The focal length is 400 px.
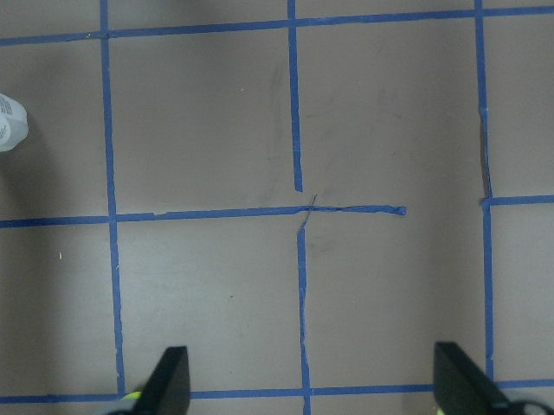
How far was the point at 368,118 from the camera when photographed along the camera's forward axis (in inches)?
20.27

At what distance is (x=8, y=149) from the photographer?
0.507 m

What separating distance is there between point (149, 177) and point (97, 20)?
21.6cm

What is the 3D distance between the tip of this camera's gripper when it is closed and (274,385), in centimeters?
40.5

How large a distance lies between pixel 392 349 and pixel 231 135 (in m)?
0.348

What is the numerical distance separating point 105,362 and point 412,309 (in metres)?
0.409

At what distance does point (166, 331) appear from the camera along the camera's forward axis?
0.528m

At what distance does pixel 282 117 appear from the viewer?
518 millimetres

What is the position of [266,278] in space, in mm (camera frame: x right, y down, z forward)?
(-16, 91, 523)

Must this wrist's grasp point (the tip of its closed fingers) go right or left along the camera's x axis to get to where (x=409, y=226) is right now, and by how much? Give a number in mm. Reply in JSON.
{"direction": "right", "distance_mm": 157}

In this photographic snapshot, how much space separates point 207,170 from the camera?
0.522 m

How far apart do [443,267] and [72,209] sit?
0.489m

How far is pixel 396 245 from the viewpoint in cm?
51.8

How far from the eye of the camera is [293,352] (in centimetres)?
52.4

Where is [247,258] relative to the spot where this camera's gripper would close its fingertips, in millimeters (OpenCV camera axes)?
(-53, 6, 363)

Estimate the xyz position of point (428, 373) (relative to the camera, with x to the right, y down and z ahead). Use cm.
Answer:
(19.5, 21.3, 52.1)

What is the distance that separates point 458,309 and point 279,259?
0.240 metres

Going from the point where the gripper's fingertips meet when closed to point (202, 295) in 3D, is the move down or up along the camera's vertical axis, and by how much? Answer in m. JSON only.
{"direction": "down", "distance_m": 0.055}

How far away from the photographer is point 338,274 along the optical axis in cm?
52.0

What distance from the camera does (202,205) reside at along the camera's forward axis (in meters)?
0.523

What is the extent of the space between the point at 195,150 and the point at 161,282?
0.178 metres

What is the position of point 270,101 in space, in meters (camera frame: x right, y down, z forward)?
(-0.010, -0.139, 0.518)
